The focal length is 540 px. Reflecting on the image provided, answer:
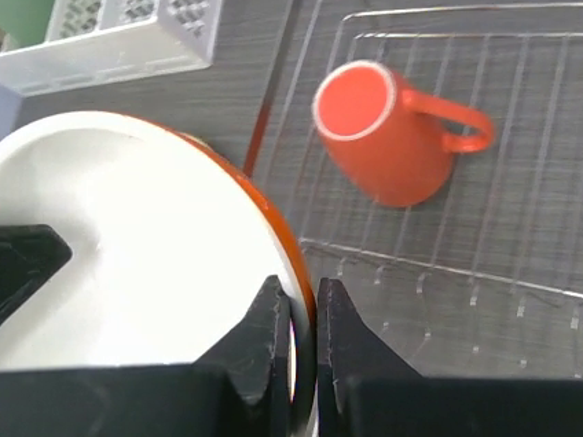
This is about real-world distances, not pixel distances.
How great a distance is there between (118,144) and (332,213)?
1.102ft

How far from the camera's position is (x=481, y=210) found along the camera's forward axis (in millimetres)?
412

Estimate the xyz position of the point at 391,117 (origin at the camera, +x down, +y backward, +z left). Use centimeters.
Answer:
(-6.2, -32.7, -6.1)

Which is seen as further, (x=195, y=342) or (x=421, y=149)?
(x=421, y=149)

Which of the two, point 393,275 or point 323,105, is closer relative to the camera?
point 323,105

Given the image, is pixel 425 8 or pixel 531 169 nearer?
pixel 531 169

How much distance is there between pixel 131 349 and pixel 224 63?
1.497ft

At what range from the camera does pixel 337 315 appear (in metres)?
0.11

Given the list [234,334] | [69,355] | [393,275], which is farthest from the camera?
[393,275]

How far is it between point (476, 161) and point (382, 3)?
0.624 ft

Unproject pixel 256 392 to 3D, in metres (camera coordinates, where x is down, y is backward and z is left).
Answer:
(0.022, -0.069, 0.004)

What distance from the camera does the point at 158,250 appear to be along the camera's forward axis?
0.580 ft

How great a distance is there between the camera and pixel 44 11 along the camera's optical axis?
630mm

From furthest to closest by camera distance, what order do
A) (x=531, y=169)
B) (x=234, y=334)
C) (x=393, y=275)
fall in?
(x=393, y=275)
(x=531, y=169)
(x=234, y=334)

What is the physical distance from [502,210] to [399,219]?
0.271 ft

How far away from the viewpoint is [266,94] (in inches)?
16.17

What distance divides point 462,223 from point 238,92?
0.28 meters

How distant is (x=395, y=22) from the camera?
1.626ft

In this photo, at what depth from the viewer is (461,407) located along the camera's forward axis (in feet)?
0.11

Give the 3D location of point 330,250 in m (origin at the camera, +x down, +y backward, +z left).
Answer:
(0.028, -0.468, -0.034)

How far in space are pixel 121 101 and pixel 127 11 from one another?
10.4cm

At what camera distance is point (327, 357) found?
0.279 ft

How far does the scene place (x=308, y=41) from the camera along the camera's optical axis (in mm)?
517
